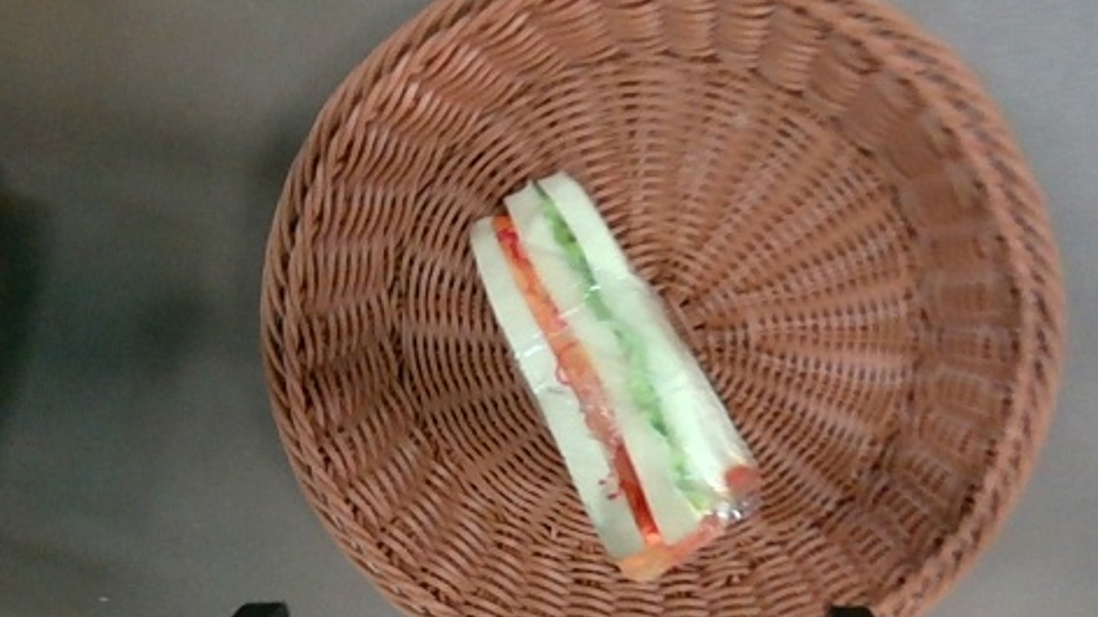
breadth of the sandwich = 5.2cm
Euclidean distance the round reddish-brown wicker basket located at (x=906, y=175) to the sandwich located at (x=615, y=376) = 14.0cm
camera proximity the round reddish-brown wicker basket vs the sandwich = The sandwich
